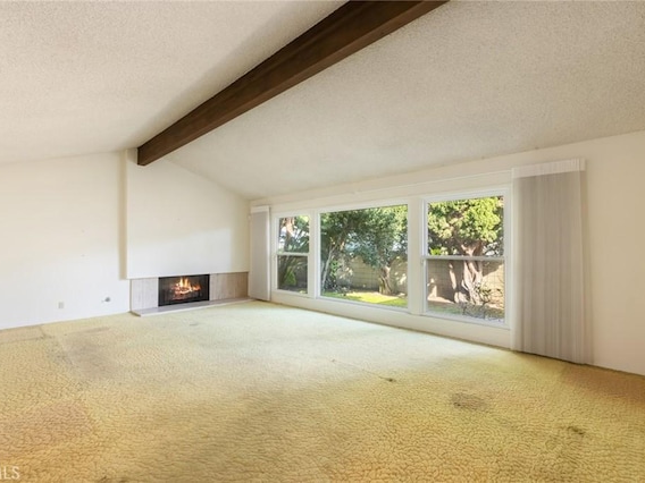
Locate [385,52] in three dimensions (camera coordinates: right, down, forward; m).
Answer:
(0.52, -1.57, 2.78)

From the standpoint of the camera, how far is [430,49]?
8.68 ft

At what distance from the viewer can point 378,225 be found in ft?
18.4

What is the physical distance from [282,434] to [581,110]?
3728 millimetres

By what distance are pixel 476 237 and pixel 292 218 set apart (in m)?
3.82

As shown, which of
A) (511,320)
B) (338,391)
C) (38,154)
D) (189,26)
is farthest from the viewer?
(38,154)

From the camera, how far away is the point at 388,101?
11.3 ft

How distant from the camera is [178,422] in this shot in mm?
2325

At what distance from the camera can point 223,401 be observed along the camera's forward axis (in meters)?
2.63

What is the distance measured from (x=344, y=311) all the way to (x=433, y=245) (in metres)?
1.96

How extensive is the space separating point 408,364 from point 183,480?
2.36 meters

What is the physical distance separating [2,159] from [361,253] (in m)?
5.49

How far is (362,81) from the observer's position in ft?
10.5

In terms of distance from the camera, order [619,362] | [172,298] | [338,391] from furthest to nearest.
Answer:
[172,298], [619,362], [338,391]

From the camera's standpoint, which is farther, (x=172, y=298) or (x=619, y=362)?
(x=172, y=298)

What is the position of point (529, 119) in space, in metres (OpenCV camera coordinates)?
(2.06, -1.21, 3.35)

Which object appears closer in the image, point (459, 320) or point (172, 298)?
point (459, 320)

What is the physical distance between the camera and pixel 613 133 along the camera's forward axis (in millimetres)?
3340

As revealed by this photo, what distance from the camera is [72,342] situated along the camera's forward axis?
13.8 feet

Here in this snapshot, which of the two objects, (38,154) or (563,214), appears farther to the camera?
(38,154)

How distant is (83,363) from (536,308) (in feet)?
16.3

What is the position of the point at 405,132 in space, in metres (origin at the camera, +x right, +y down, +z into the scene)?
(0.98, -1.29, 3.94)

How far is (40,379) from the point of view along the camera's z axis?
306 cm
